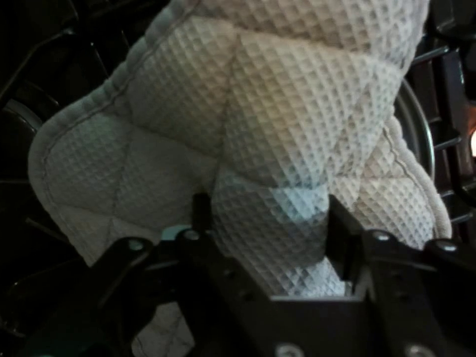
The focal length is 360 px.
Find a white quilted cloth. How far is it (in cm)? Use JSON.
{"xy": [240, 113], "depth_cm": 13.7}
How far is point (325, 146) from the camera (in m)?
0.137
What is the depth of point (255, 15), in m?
0.125
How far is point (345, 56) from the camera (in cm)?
12.6
